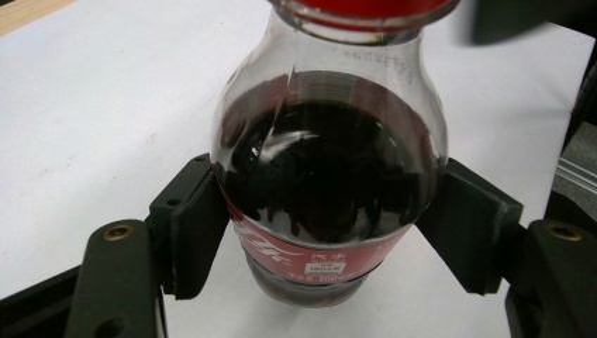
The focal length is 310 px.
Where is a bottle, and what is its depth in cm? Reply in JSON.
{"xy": [330, 148], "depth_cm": 6.8}
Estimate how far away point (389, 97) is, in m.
0.067
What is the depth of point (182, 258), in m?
0.073
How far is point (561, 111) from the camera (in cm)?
27.9
